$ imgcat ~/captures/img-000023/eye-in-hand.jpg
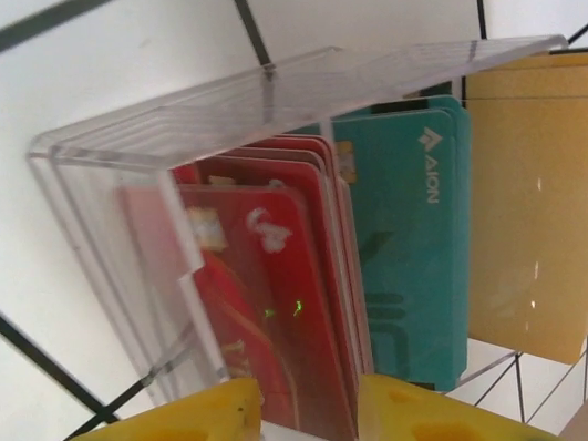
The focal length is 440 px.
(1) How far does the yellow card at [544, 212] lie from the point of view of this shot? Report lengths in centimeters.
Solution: 11.8 centimeters
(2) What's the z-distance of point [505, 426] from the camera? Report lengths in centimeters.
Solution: 6.5 centimeters
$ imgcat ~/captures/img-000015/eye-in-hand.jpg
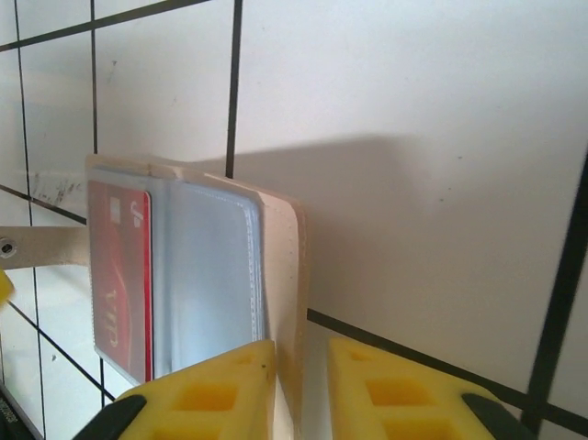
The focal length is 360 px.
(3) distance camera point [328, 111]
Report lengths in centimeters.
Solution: 10.1 centimeters
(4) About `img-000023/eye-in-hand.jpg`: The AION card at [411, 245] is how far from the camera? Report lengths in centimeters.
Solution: 11.1 centimeters
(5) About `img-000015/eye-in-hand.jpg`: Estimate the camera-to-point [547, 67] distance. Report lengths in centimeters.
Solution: 7.0 centimeters
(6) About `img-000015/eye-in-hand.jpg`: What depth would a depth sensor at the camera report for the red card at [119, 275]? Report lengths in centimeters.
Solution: 15.8 centimeters
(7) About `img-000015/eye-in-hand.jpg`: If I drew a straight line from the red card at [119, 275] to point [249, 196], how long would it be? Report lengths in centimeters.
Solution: 8.8 centimeters
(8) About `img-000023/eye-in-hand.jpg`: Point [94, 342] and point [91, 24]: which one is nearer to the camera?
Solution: point [91, 24]
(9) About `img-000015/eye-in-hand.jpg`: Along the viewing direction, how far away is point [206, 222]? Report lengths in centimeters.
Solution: 11.6 centimeters
